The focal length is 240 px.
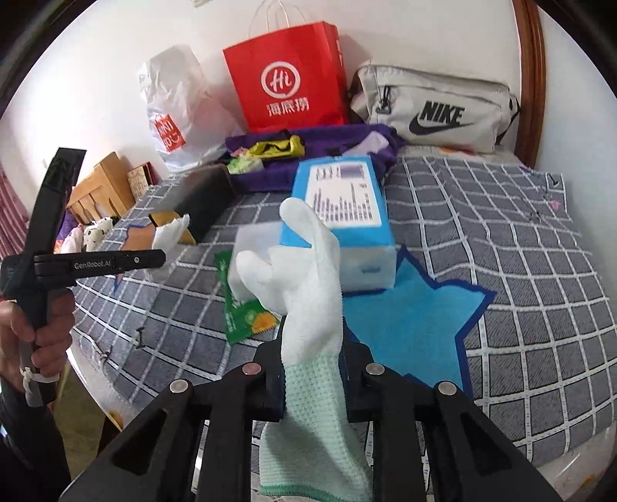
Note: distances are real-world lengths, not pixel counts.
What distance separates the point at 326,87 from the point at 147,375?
53.8 centimetres

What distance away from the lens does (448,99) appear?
0.317m

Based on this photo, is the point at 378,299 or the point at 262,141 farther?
the point at 262,141

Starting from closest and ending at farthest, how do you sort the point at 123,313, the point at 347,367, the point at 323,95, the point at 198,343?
the point at 347,367, the point at 198,343, the point at 123,313, the point at 323,95

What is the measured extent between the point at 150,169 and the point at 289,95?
721mm

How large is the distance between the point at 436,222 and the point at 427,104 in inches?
10.95

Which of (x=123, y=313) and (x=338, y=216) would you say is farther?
(x=123, y=313)

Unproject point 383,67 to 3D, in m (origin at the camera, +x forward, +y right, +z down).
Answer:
(0.329, 0.135, -0.377)

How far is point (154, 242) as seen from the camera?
0.748 ft

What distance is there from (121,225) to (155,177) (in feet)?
1.662

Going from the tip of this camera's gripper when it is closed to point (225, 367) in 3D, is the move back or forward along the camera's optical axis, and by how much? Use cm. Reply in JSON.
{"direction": "forward", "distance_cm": 4.8}

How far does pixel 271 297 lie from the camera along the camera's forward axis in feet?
0.412

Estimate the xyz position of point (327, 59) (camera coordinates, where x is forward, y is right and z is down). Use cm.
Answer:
(33.1, 2.7, -38.9)

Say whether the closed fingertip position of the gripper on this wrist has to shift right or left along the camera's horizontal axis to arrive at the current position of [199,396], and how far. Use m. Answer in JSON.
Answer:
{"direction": "left", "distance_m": 0.041}

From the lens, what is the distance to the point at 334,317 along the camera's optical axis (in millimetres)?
97

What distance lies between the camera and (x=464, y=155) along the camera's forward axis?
353mm

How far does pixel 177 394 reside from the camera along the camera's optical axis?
6.1 cm

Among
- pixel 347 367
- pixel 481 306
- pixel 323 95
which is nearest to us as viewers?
pixel 347 367

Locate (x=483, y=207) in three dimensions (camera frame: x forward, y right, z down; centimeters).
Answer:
(24.9, 22.5, -7.2)

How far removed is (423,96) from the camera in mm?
330

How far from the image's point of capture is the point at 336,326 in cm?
9.6

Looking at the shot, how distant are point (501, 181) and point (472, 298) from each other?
0.269 m

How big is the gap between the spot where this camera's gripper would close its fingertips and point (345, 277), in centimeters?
7.5

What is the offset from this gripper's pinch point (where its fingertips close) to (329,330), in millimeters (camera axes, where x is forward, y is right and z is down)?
(-36, 5, -9)

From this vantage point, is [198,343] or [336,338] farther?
[198,343]

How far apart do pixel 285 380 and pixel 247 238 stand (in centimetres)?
17.0

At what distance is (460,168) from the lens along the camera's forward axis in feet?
1.059
